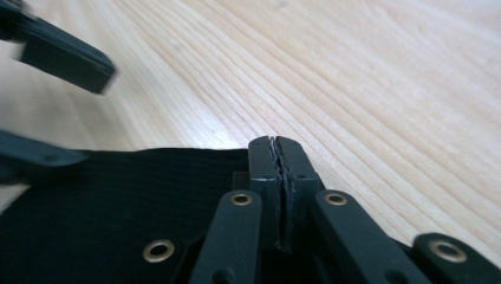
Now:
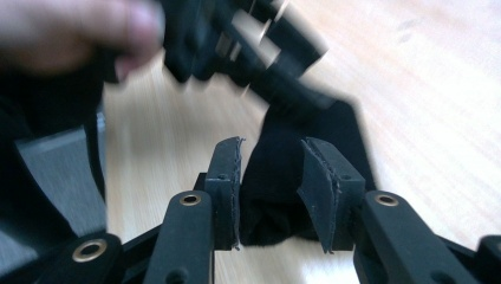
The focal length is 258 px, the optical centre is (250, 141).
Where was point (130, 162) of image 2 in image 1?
out of view
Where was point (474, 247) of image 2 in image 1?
hidden
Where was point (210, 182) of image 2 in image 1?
on the gripper
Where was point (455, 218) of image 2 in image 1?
hidden
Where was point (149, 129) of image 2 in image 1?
out of view
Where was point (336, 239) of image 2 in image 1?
on the gripper
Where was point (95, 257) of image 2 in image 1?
on the gripper
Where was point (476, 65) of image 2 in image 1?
[351, 31]
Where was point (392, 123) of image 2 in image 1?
[263, 108]
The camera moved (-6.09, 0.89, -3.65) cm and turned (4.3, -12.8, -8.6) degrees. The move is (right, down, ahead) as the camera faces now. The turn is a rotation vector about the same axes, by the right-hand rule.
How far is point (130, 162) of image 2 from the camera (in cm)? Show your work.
Match in image 1: out of view, so can't triangulate
Estimated depth ≈ 19.5 cm
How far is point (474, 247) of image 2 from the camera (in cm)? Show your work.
Match in image 1: hidden, so can't triangulate
Estimated depth ≈ 13.2 cm
